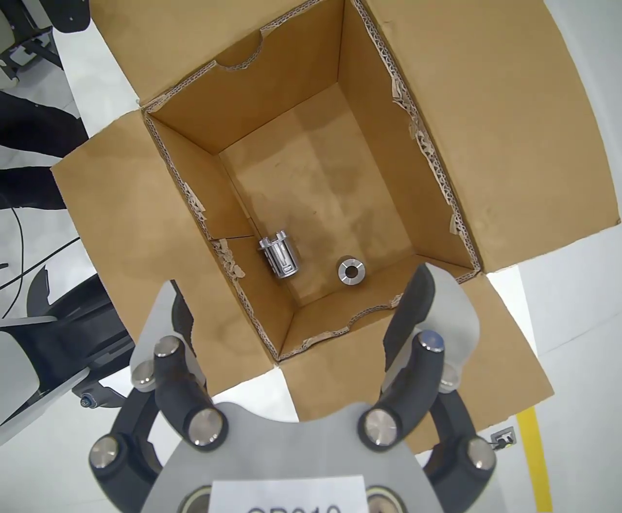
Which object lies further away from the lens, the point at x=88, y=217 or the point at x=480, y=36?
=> The point at x=88, y=217
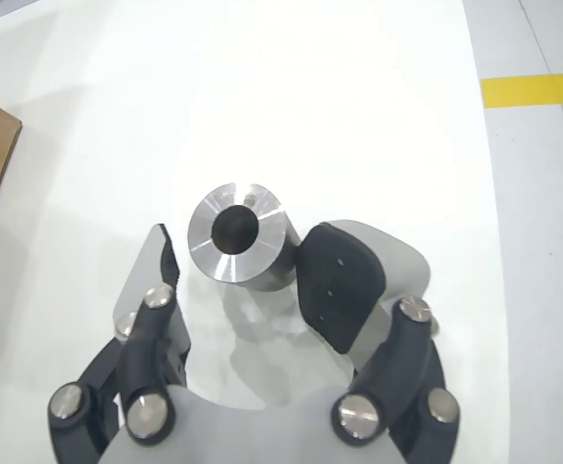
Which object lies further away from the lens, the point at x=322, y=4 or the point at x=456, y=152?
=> The point at x=322, y=4
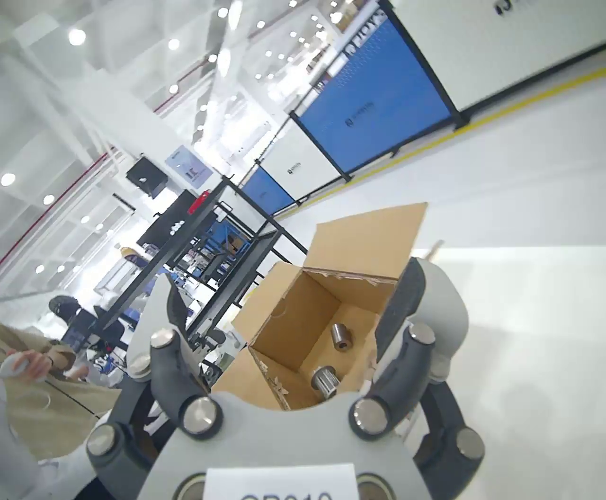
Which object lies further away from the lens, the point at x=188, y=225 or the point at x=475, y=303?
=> The point at x=188, y=225
